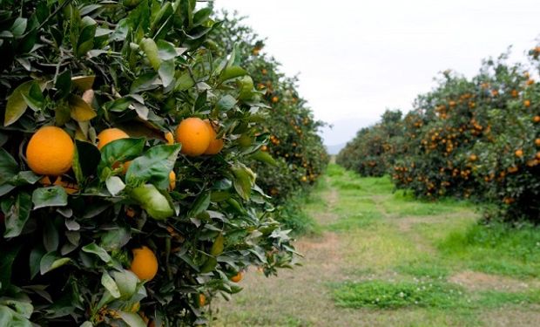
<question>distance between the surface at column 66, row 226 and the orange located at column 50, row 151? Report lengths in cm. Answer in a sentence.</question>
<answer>The surface at column 66, row 226 and the orange located at column 50, row 151 are 11.8 centimetres apart.</answer>
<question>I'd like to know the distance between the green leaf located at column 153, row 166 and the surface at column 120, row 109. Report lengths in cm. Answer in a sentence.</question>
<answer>The straight-line distance between the green leaf located at column 153, row 166 and the surface at column 120, row 109 is 11.3 centimetres.</answer>
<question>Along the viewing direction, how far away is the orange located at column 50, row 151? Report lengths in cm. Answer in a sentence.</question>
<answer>The camera sees the orange located at column 50, row 151 at a depth of 118.7 centimetres.</answer>
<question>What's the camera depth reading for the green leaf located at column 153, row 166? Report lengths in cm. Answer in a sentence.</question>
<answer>Judging by eye, the green leaf located at column 153, row 166 is 119.2 centimetres from the camera.</answer>
